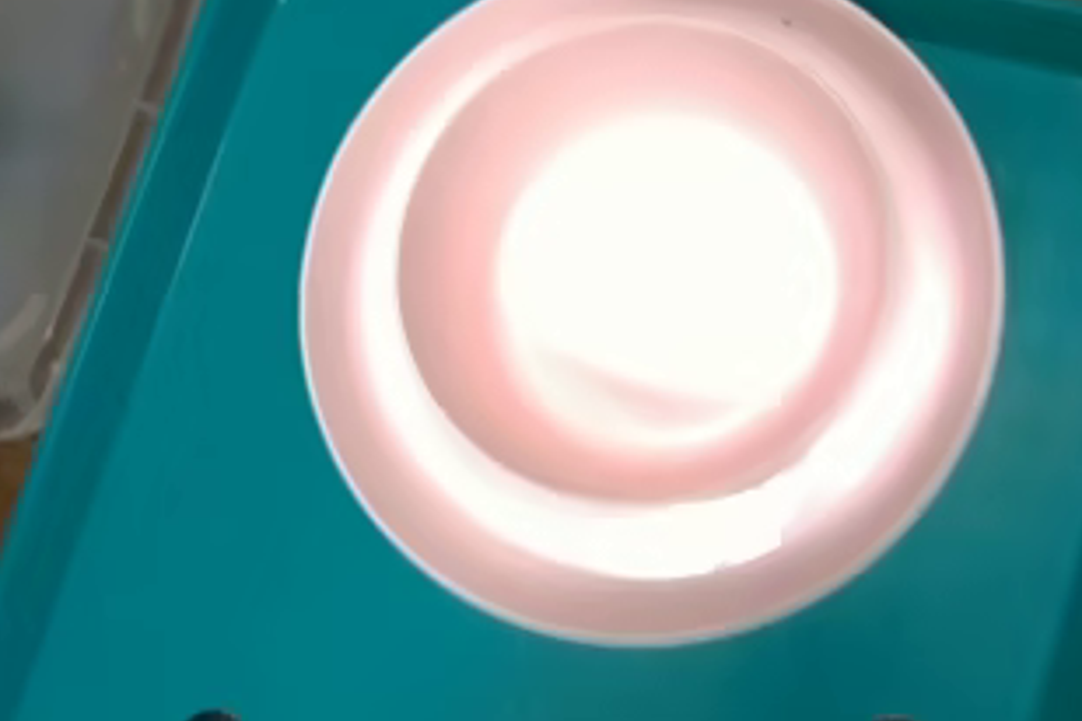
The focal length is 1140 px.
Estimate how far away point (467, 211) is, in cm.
33.5
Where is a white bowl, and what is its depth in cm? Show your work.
Location: (653, 271)
Opposite edges: (302, 297), (999, 297)
Span in the image = 999 - 302 = 697 px
Real span ≈ 18.7 cm
Depth = focal length · real span / span in the image = 1140 · 18.7 / 697 = 30.6 cm
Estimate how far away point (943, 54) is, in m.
0.32
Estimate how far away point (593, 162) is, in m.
0.33
